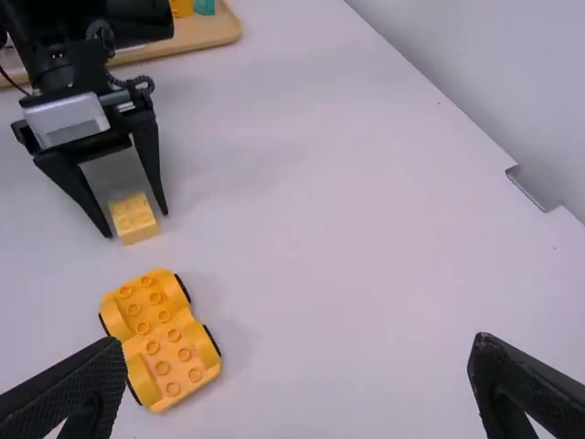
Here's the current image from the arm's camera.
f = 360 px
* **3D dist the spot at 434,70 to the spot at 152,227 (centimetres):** 44.2
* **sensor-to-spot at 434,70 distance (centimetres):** 51.1
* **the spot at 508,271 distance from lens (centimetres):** 34.3
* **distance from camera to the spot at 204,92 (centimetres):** 42.4
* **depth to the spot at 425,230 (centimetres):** 35.6
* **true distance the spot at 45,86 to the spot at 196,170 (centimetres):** 13.9
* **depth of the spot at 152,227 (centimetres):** 30.6
